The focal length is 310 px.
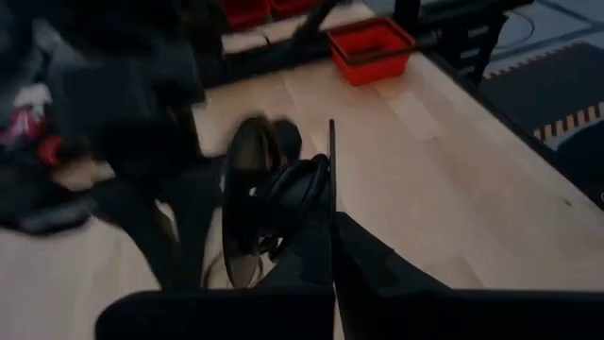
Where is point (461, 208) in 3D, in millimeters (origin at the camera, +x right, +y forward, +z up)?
(173, 333, -39)

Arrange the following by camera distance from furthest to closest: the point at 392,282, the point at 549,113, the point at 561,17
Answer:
the point at 561,17 → the point at 549,113 → the point at 392,282

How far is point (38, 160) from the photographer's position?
417mm

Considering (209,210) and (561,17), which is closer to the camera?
(209,210)

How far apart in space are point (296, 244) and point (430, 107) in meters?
0.425

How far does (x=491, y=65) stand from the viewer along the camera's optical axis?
1.721 metres

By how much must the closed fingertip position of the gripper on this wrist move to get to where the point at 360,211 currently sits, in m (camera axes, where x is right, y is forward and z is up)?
(0.054, 0.236, -0.024)

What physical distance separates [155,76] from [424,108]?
388 millimetres

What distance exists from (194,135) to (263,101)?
312 mm

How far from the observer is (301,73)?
0.539 metres

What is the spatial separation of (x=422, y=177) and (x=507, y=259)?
121 millimetres

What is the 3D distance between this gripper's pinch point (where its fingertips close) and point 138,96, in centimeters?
11.3

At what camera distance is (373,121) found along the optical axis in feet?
1.436

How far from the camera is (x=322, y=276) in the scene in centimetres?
6.3

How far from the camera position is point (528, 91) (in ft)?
5.077

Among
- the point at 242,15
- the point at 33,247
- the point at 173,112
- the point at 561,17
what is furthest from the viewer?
the point at 561,17

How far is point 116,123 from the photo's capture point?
14.7cm

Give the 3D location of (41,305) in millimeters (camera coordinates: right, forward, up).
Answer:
(-273, 314, -138)

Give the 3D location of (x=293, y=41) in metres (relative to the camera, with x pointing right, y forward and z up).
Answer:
(-0.020, 0.544, 0.235)

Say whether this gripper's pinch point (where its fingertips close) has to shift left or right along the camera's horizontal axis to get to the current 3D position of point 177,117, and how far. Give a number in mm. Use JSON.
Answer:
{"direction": "left", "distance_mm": 82}

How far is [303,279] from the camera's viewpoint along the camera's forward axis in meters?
0.061

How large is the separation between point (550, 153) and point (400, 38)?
10.74 inches

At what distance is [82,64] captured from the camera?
0.144m

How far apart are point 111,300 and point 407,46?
504 mm

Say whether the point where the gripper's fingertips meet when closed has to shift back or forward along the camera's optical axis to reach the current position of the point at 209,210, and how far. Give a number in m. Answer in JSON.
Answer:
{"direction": "forward", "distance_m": 0.076}

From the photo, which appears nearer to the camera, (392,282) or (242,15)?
(392,282)

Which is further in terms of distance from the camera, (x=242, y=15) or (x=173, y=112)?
(x=242, y=15)
